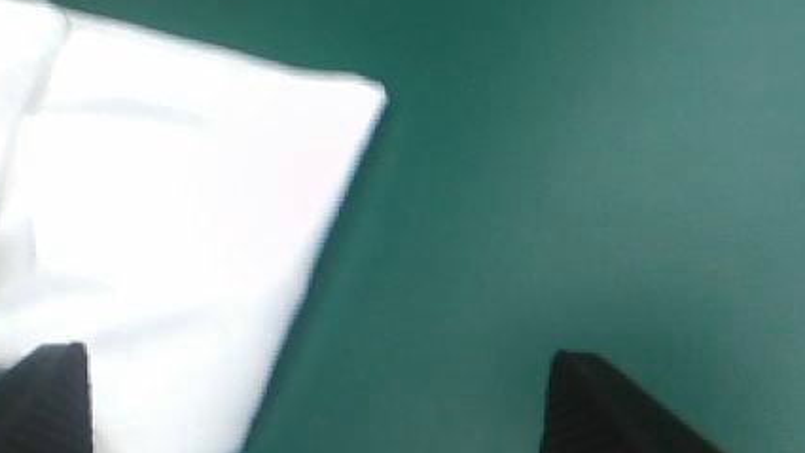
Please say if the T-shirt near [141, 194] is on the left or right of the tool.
left
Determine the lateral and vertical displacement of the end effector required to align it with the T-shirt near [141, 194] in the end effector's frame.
left by 6.3 centimetres, down by 5.7 centimetres
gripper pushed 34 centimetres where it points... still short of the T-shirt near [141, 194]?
no
